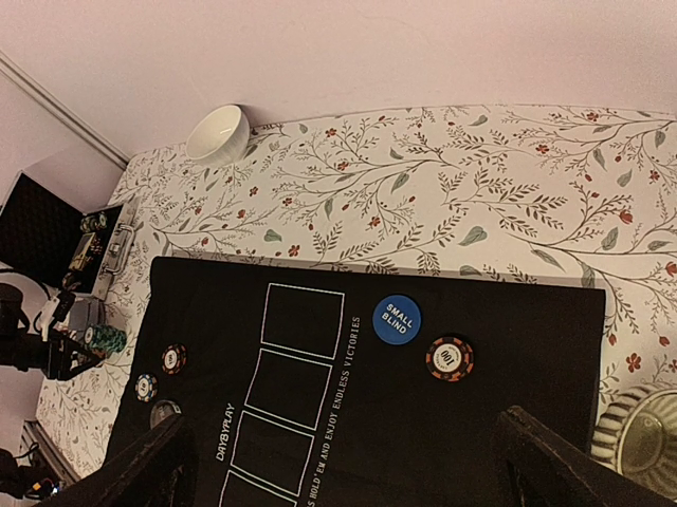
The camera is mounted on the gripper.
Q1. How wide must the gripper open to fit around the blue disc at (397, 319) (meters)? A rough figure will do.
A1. roughly 0.05 m

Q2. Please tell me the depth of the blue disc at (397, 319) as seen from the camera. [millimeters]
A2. 344 mm or so.

